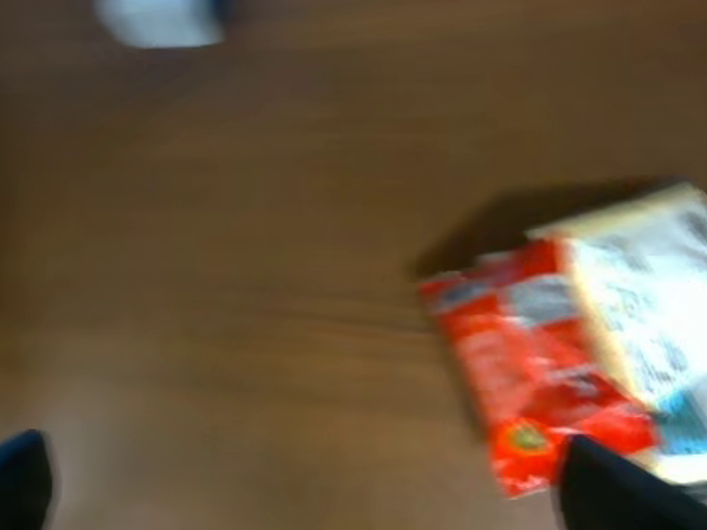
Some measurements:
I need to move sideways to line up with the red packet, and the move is 13.5 centimeters right.
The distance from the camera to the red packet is 37.9 centimeters.
